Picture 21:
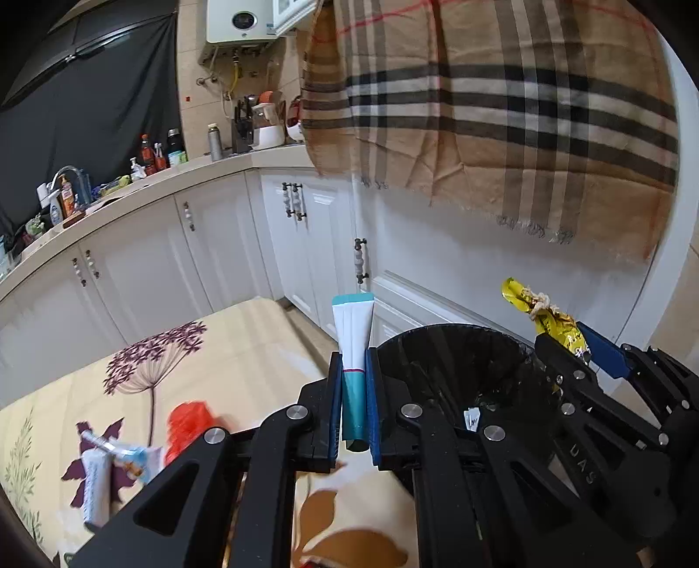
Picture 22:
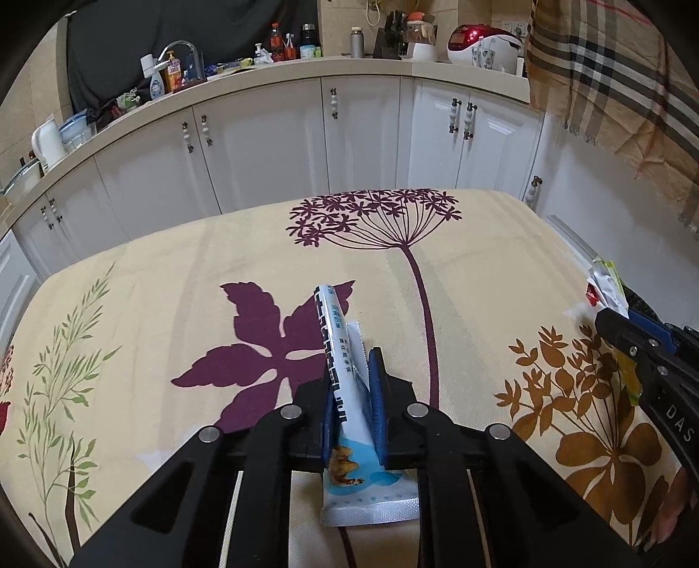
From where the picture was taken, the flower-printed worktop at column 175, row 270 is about 20.1 centimetres away.
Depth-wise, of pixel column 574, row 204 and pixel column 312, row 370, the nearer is pixel column 312, row 370.
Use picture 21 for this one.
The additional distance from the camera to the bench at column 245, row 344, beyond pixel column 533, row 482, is 22.7 centimetres.
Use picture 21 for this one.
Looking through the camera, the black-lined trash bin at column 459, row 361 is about 38.8 centimetres away.
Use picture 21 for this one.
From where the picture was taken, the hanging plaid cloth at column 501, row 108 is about 22.0 centimetres away.
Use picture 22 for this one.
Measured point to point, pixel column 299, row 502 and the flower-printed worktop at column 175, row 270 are 20.8 centimetres apart.
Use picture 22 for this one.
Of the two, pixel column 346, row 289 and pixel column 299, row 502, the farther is pixel column 346, row 289.
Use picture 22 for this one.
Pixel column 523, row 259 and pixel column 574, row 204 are 41.8 centimetres apart.
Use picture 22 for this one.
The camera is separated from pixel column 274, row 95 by 67.3 centimetres.
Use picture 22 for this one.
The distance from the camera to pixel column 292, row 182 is 94.4 centimetres.
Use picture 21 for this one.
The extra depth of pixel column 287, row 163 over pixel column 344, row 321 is 56.0 centimetres.
